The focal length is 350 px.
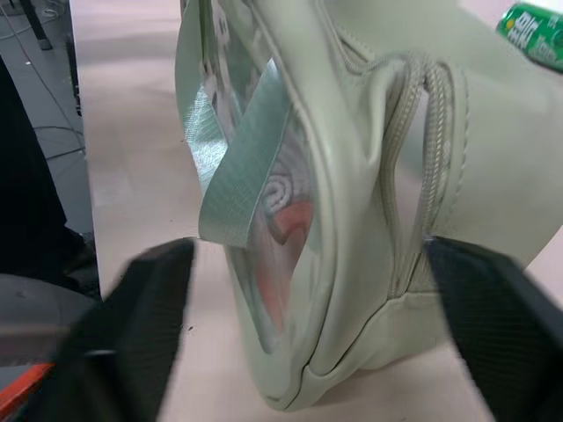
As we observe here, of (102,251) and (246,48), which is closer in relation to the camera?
(246,48)

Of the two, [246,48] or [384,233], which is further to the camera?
[246,48]

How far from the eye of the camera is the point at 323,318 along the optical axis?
3.86 inches

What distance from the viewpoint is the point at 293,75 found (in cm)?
9.4

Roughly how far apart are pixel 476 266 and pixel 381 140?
0.121ft

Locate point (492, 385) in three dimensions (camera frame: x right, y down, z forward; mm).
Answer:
(45, 37, 72)

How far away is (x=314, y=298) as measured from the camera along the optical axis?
0.320 feet

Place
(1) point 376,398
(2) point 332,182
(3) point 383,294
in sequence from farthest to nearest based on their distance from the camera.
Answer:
(1) point 376,398 > (3) point 383,294 > (2) point 332,182

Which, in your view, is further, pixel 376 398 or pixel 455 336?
pixel 376 398

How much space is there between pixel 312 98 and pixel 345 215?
0.105 ft

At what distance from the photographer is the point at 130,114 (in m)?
0.327

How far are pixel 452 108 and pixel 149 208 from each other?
0.213 meters

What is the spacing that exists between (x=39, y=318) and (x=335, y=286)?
0.444 m

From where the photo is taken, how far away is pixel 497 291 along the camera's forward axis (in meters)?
0.069

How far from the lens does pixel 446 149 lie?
3.56 inches

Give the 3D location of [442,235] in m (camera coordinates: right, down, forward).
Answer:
(0.045, 0.007, 0.095)

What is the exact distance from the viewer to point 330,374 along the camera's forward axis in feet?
0.376

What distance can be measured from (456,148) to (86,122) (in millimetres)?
322

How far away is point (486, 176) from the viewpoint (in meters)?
0.097

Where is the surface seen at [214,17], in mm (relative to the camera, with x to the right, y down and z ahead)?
(-35, -106, 189)

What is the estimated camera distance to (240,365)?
179mm

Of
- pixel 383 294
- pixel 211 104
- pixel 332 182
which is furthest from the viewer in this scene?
pixel 211 104
